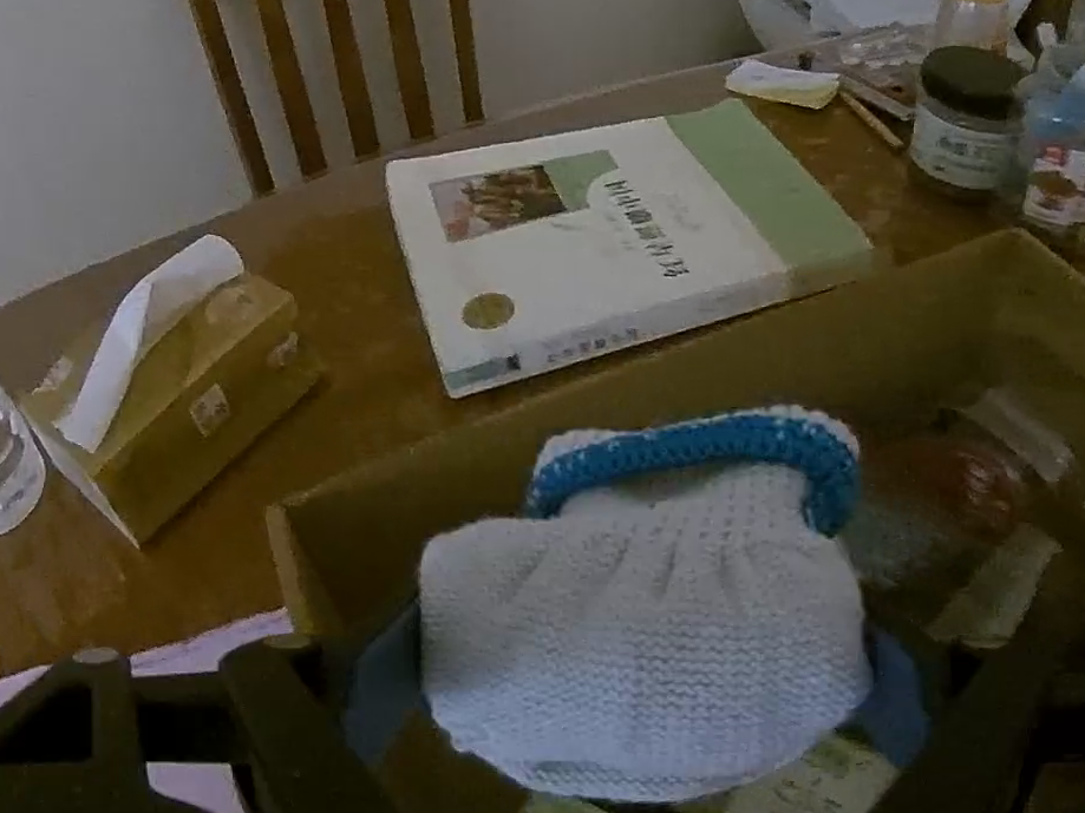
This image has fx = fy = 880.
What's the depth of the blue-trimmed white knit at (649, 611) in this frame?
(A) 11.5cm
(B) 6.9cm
(A)

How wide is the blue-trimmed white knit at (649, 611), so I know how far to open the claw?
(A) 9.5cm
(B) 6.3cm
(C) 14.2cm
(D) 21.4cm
(B)

